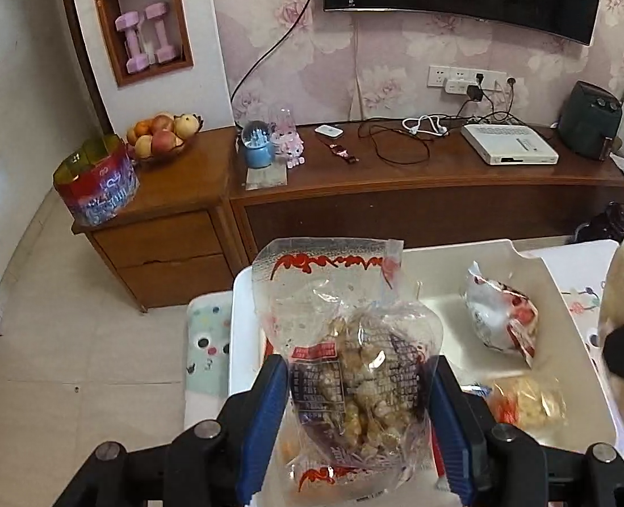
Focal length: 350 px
The Euclidean distance from the spot at column 482, row 141 to the white bin at column 575, row 346 measures 1.04 m.
Depth-wise, of the white bin at column 575, row 346 and the spot at column 87, row 117, the nearer is the white bin at column 575, row 346.
From the lens, the spot at column 547, row 340 is about 0.29 m away.
The distance from the camera to the spot at column 482, row 141 is 1.09 m.
Of the spot at column 192, row 465 and the spot at column 410, row 294, nearest the camera position is the spot at column 192, row 465.
The camera's distance to the spot at column 195, row 336 comes out to 0.39 m.
From the lens, the spot at column 133, row 447 is about 0.88 m away.
